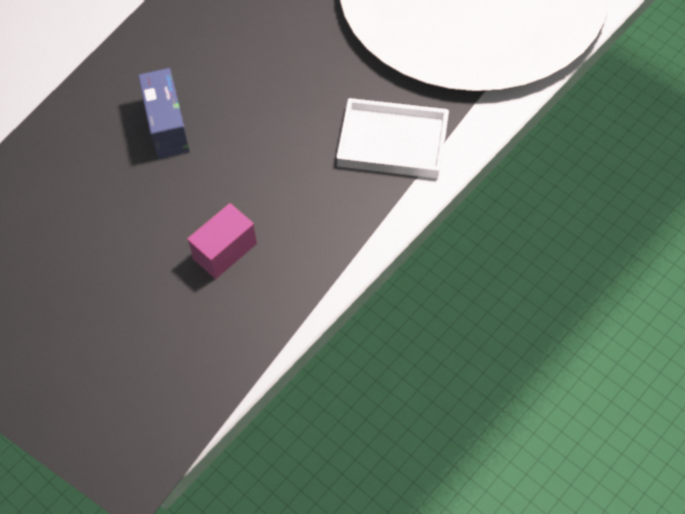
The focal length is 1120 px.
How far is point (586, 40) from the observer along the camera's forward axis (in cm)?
106.9

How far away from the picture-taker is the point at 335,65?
108.6cm

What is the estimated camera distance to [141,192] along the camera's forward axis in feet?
3.341

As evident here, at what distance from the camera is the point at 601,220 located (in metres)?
2.070

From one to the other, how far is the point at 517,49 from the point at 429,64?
89 millimetres

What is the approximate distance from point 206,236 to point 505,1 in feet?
1.308

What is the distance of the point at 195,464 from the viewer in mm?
891

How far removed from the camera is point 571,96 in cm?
221.4

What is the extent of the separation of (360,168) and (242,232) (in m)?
0.137

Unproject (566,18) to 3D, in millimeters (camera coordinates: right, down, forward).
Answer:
(218, -232, 1095)

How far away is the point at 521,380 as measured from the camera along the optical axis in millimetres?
1916

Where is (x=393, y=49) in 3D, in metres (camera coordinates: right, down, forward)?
(0.049, -0.199, 1.075)

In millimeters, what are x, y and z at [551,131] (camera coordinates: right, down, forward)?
(405, -243, 2174)

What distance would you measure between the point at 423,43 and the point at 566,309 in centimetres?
99.2

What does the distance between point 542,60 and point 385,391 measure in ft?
3.121

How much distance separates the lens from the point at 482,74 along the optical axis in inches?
41.63

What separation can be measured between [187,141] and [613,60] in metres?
1.440

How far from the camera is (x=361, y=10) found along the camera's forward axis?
1099 mm
